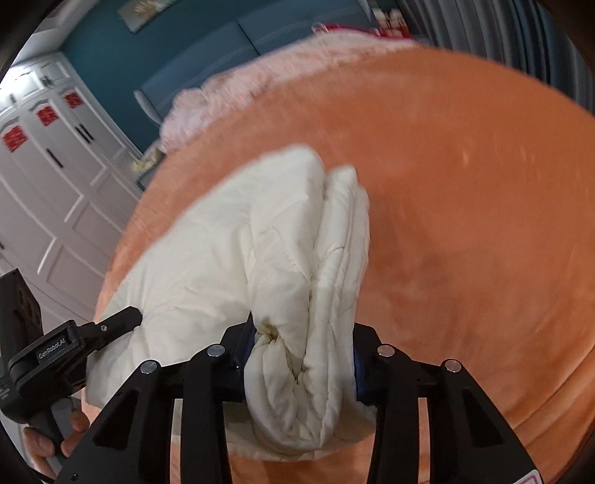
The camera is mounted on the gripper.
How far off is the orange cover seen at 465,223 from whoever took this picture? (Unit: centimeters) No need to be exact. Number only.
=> 21
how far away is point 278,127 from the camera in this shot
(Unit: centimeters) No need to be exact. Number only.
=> 62
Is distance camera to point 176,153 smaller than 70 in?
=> Yes
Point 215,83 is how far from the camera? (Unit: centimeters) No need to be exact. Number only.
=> 115
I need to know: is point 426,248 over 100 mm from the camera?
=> Yes
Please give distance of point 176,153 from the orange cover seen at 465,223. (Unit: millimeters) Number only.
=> 1445
